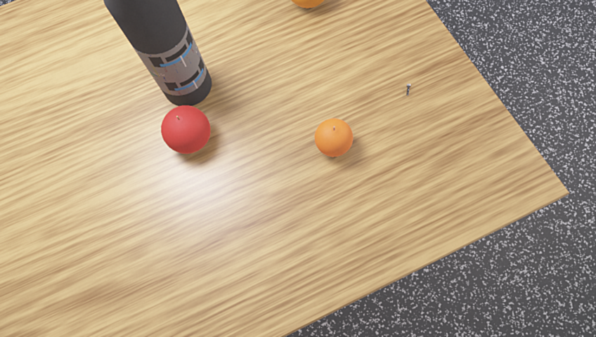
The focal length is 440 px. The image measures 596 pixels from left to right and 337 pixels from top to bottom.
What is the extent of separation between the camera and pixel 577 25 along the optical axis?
1.67 metres

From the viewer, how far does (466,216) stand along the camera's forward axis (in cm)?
67.9

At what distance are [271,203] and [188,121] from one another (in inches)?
7.22

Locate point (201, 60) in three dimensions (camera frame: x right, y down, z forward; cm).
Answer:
(-15.9, -17.9, 72.5)

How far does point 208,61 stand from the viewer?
2.657ft

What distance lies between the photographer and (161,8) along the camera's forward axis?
1.870 feet

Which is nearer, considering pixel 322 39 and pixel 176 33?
pixel 176 33

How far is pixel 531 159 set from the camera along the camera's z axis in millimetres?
706

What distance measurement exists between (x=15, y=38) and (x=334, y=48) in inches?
24.38

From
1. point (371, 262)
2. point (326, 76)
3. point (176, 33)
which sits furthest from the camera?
point (326, 76)

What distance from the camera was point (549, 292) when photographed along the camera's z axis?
1332 millimetres

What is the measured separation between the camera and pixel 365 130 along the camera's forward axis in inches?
29.18

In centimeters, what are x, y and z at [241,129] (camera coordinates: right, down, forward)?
(-9.7, -6.7, 75.6)

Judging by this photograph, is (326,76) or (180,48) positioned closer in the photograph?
(180,48)

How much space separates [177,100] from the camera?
2.483ft

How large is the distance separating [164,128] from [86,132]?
0.18 meters

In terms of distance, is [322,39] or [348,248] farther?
[322,39]

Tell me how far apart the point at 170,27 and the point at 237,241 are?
1.075ft

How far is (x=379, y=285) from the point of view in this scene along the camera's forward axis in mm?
650

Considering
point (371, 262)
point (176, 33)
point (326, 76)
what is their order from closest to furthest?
point (176, 33) → point (371, 262) → point (326, 76)

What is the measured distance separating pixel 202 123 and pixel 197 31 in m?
0.24

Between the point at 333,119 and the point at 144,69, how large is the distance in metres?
0.37

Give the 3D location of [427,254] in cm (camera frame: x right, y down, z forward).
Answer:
(19.5, 12.9, 66.2)
